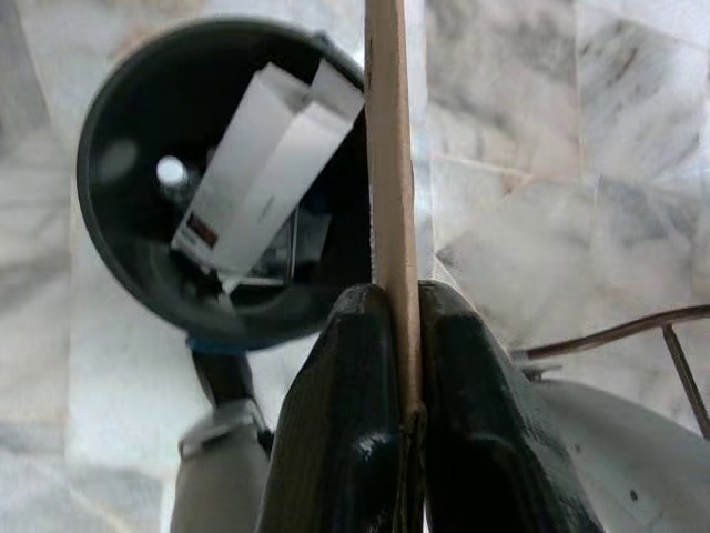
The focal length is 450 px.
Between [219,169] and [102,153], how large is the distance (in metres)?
0.149

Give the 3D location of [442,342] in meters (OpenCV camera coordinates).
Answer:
(0.012, 0.011, 0.066)

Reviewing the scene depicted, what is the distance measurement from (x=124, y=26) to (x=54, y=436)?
560mm

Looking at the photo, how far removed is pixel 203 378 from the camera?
1.885 ft

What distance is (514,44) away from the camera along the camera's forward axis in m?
0.814

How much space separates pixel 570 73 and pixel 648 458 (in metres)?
0.787

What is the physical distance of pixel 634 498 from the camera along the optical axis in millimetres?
248

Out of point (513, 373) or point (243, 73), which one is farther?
point (243, 73)

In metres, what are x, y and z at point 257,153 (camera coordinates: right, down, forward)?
(-0.103, -0.115, 0.468)

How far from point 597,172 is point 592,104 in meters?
0.129

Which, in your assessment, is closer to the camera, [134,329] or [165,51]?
[165,51]

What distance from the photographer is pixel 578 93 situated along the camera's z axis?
33.44 inches

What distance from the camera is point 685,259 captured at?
0.907 meters

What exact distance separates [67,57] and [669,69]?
1069mm

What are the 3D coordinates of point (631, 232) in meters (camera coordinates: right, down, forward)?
(0.535, -0.064, 0.877)

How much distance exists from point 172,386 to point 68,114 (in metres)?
0.390

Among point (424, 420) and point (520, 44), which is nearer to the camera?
point (424, 420)

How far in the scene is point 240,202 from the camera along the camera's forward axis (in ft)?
1.676

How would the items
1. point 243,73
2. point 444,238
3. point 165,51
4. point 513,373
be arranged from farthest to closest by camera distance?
point 444,238 → point 243,73 → point 165,51 → point 513,373

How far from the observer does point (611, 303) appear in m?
0.860

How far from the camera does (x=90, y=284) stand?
0.598m

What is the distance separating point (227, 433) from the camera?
347 millimetres

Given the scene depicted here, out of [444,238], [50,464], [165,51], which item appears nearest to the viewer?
[165,51]
